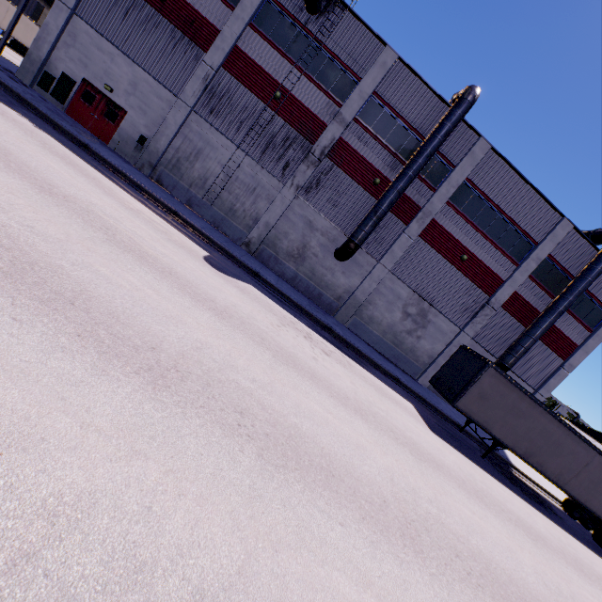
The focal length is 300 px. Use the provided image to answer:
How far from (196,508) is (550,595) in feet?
30.0

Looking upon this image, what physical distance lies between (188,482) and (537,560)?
10644 mm

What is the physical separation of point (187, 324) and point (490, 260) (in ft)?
70.6

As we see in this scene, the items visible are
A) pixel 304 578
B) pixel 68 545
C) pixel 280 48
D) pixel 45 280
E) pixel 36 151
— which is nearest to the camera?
pixel 68 545

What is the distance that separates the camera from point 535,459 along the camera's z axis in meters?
15.3

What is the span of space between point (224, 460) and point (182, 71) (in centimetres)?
2197

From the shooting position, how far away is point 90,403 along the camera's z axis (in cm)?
328

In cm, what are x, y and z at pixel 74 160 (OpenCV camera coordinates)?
(-864, -537, 1149)

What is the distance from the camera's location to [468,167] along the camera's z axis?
19391 mm

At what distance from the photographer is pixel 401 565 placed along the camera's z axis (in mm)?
4406

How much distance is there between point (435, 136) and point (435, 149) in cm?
65

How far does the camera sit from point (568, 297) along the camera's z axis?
1970cm

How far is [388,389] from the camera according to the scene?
14195mm

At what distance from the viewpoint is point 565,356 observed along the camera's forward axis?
2255 centimetres

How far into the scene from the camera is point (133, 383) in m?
3.93

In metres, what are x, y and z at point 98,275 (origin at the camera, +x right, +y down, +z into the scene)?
(-3.78, -0.48, 5.62)

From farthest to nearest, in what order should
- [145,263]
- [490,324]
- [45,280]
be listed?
[490,324]
[145,263]
[45,280]

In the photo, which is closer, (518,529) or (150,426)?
(150,426)

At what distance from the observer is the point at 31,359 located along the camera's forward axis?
325cm

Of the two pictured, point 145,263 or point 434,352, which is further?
point 434,352

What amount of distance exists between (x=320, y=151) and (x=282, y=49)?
612 cm

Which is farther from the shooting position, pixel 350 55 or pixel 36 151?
pixel 350 55

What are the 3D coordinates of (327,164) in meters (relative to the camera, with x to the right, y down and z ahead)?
(1.72, -8.76, 19.27)
